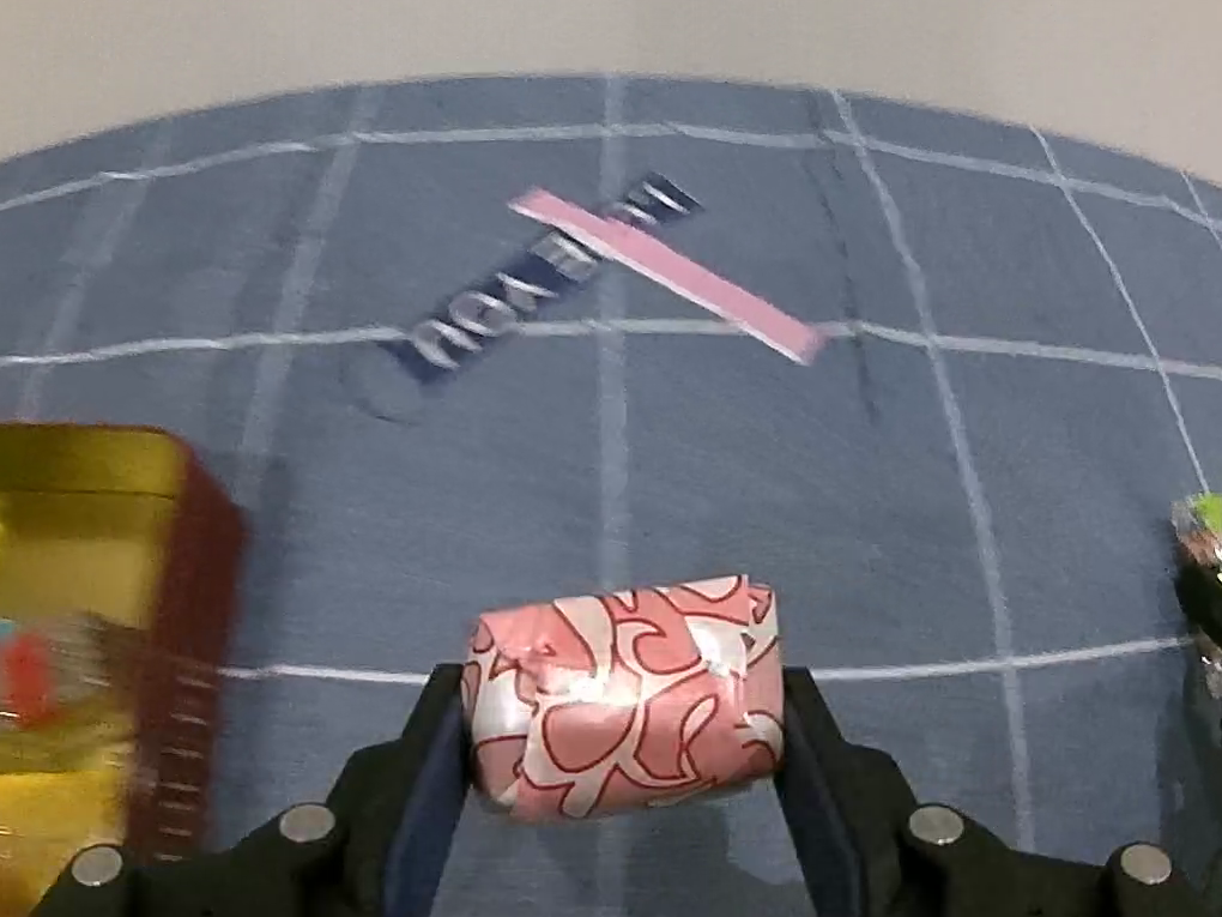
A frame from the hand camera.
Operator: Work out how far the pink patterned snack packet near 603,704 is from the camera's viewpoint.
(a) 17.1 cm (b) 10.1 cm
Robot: (b) 10.1 cm
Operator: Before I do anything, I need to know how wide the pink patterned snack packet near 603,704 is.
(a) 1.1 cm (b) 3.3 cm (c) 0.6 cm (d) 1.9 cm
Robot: (b) 3.3 cm
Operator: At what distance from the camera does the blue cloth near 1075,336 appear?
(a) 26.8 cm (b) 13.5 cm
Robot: (a) 26.8 cm
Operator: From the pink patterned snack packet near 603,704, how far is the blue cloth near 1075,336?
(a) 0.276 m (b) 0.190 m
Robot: (a) 0.276 m
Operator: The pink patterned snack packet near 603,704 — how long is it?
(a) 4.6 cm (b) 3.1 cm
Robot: (a) 4.6 cm
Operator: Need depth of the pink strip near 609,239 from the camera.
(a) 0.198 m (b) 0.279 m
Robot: (b) 0.279 m
